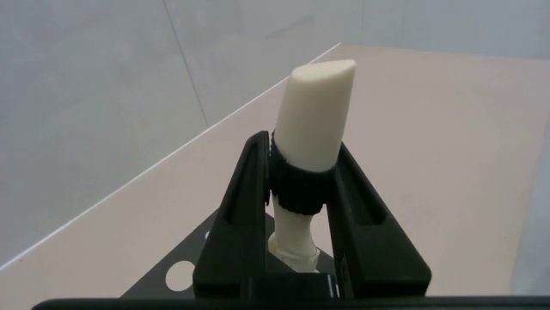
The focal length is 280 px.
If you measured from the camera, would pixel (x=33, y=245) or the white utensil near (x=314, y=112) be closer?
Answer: the white utensil near (x=314, y=112)
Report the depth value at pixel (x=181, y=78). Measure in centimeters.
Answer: around 56.3 cm
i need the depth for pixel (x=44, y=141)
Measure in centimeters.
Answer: around 42.7 cm
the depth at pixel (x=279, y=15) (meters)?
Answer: around 0.704 m
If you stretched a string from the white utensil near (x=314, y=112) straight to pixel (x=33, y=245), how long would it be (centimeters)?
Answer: around 57.8 cm
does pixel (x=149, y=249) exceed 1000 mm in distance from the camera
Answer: no
